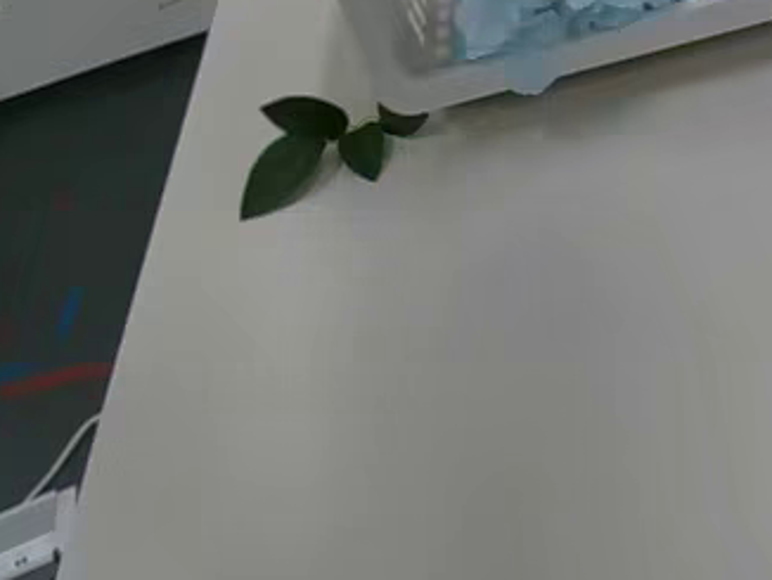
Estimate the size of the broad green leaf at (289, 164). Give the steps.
Actual size ≈ 7.0 cm
Edges: (242, 212), (316, 138)
Apparent size = sqrt((316 - 242)^2 + (212 - 138)^2) = 105 px
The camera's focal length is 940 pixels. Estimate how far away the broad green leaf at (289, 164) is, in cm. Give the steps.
Distance from the camera = focal length * actual size / apparent size = 940 * 7.0 / 105 = 62.7 cm
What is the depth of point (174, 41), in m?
2.590
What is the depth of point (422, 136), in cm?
60.7
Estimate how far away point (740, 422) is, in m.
0.394
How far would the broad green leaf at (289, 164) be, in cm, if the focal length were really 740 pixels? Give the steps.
Distance from the camera = focal length * actual size / apparent size = 740 * 7.0 / 105 = 49.3 cm
